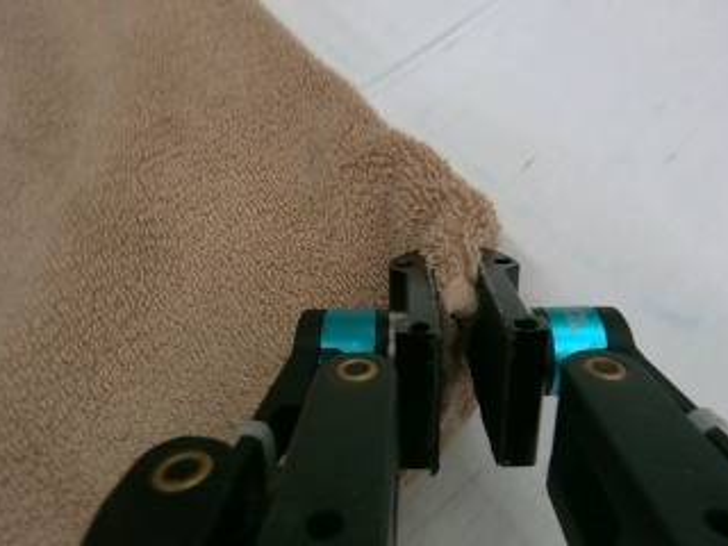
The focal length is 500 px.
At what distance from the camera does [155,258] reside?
0.429 feet

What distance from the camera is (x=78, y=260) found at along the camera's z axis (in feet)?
0.432

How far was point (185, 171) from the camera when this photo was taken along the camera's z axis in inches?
5.79

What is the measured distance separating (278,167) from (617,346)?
10.4 centimetres

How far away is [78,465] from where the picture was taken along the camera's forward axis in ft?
0.338

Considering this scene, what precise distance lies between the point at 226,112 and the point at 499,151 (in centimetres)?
8.7

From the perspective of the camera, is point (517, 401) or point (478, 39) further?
point (478, 39)

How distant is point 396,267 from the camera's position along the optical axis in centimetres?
9.6

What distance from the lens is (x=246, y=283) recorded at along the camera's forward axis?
0.403 feet

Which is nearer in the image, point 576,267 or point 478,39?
point 576,267

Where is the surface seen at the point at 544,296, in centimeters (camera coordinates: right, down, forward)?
(4.7, 0.6, 12.6)

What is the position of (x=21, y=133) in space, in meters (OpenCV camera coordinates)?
(-0.116, -0.048, 0.176)

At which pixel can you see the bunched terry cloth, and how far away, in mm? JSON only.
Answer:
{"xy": [451, 267], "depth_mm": 101}

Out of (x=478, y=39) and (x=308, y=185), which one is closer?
(x=308, y=185)

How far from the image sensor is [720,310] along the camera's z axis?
11.6cm

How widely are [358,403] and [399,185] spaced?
0.073m

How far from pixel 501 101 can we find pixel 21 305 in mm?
146

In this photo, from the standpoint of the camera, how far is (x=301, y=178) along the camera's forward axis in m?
0.141
